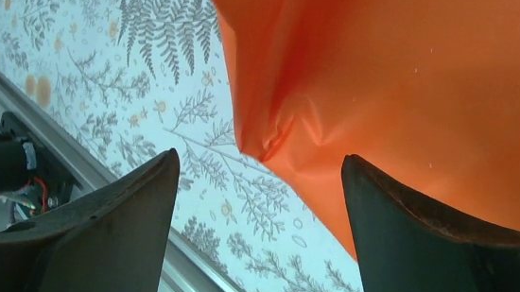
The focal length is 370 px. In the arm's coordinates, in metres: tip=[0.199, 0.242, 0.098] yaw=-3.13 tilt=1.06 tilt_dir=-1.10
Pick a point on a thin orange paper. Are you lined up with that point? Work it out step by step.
Thin orange paper: at (432, 49)
Spot straight below the gripper: (346, 151)
Gap right in the picture ≈ 0.047 m
Gap up in the picture ≈ 0.053 m
Picture right, in the arm's axes = (cos(yaw), sin(yaw)) = (cos(-3.13), sin(-3.13)) = (-1.000, -0.012)
Picture up, in the arm's axes = (-sin(yaw), cos(yaw)) = (0.012, -1.000)
Move = gap right × picture right + gap up × picture up = 0.047 × (-1.000, -0.012) + 0.053 × (0.012, -1.000) = (-0.046, -0.054) m
Target = tip + move = (0.199, 0.242) + (-0.046, -0.054) = (0.153, 0.188) m
Distance to move = √((-0.046)² + (-0.054)²) = 0.071 m
Lined up (within 0.02 m)? 0.071 ≥ 0.02, so no
